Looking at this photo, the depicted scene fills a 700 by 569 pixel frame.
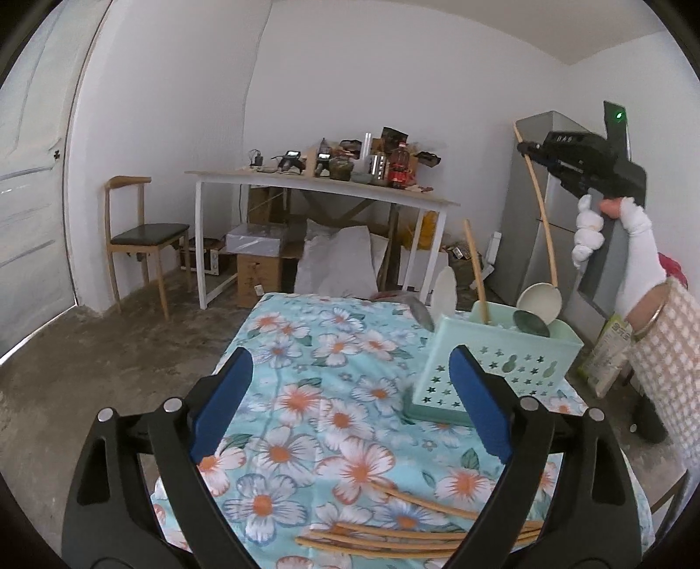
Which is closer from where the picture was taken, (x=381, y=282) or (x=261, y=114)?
(x=381, y=282)

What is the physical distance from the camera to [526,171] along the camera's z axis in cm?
172.8

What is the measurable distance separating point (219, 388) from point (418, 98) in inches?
97.43

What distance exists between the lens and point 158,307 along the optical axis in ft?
3.908

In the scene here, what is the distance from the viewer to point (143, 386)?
708mm

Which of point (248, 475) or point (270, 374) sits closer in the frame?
point (248, 475)

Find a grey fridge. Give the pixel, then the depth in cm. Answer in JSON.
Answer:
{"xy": [534, 210], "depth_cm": 165.7}

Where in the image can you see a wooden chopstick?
(476, 271)

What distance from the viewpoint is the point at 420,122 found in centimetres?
195.0

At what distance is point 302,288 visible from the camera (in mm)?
1513

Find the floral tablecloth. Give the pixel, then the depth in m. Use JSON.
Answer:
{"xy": [333, 394], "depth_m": 0.280}

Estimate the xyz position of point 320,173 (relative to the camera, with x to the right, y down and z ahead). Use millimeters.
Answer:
(-170, -574, 1388)

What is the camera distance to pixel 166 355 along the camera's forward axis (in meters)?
0.896

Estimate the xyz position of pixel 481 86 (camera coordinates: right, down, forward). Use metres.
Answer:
(1.170, -1.737, 1.760)

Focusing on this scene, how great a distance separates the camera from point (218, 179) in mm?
1039

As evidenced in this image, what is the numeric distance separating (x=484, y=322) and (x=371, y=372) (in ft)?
0.506

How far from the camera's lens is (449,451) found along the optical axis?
0.231 metres

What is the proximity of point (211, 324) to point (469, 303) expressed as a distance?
5.643 ft

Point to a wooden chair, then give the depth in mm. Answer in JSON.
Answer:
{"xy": [140, 228], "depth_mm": 1122}

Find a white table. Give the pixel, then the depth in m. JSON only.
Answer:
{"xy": [324, 184], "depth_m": 1.016}

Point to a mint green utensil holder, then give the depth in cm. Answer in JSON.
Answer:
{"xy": [495, 363], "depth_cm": 24.3}

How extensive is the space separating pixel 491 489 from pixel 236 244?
1.365 meters

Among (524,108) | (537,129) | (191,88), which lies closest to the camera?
(191,88)
